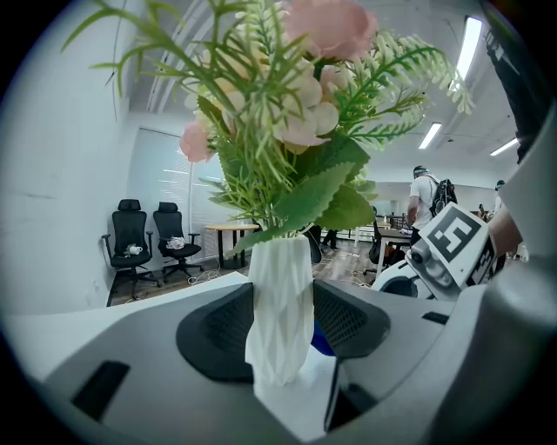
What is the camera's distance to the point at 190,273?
180.7cm

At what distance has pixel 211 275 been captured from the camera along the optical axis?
1839 mm

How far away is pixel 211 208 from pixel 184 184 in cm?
72.8

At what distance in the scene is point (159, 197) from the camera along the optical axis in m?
1.719

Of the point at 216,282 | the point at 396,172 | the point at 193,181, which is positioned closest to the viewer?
the point at 216,282

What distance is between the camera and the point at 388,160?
11.126 feet

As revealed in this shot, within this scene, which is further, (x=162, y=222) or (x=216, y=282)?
(x=162, y=222)

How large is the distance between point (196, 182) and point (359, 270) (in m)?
3.553

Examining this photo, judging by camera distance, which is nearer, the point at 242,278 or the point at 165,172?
the point at 242,278

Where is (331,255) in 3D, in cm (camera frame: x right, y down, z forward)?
(125.7, 89.0, 306.9)

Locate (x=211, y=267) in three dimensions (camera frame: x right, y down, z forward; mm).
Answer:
(-1254, 858, 2148)

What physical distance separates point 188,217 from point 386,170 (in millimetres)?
5633

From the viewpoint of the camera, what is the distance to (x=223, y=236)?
273.0 cm

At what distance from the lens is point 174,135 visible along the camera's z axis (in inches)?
67.98

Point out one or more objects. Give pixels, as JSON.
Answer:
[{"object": "white vase", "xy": [280, 303]}]

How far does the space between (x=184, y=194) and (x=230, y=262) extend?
5.124 feet

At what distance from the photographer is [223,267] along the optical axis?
7.236ft

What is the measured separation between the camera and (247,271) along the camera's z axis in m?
2.125
